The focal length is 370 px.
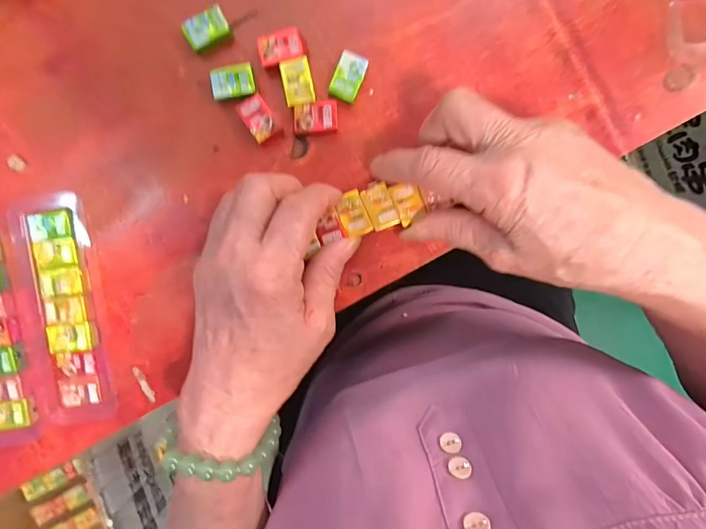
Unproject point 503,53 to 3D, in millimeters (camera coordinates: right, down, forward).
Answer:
(91, -127, 226)

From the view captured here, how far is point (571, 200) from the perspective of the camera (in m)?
0.163

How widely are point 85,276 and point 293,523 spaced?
0.194 m

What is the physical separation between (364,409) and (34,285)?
22.0 cm

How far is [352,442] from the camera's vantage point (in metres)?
0.227

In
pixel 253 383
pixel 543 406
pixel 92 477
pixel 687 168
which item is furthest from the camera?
pixel 687 168

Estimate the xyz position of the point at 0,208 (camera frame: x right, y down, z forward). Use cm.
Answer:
(-22.1, -3.5, 23.5)

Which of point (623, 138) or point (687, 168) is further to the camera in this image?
point (687, 168)

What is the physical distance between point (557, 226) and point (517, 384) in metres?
0.104

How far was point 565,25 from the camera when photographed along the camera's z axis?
0.735 feet

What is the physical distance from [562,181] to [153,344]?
0.810 ft

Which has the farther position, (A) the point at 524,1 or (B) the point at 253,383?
(A) the point at 524,1

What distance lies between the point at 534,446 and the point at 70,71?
0.341m

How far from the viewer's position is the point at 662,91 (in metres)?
0.225

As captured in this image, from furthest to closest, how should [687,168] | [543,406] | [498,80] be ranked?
1. [687,168]
2. [498,80]
3. [543,406]

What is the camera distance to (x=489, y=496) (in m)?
0.194

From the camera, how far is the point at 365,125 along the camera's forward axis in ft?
0.754

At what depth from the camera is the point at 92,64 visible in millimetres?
229

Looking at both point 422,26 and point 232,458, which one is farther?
point 422,26

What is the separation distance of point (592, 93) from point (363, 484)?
26.3 cm

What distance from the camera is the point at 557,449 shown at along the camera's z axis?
0.188 m

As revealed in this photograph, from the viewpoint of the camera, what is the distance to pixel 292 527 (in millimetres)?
213

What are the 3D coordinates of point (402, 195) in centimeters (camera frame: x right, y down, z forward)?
(2.9, -4.1, 22.2)
